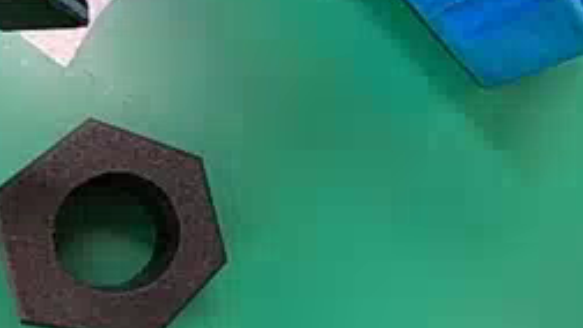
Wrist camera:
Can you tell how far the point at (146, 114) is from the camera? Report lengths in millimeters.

roughly 273 mm

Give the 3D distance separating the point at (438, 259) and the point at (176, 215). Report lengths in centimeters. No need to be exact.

roughly 20 cm

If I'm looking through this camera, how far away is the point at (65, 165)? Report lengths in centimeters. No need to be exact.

roughly 21 cm

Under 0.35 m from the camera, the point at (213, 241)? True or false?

true

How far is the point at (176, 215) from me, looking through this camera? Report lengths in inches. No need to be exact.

roughly 9 in

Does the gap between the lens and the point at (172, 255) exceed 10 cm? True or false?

true

